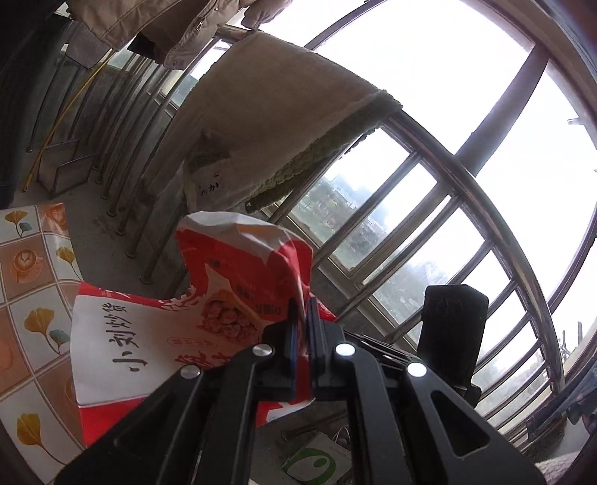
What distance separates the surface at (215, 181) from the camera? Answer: 0.53 m
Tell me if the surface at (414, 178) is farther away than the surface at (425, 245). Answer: Yes
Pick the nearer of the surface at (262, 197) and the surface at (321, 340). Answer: The surface at (321, 340)
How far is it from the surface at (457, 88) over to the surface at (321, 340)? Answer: 1.02 m
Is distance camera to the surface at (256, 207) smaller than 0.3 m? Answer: No
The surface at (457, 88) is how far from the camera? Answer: 0.56 m
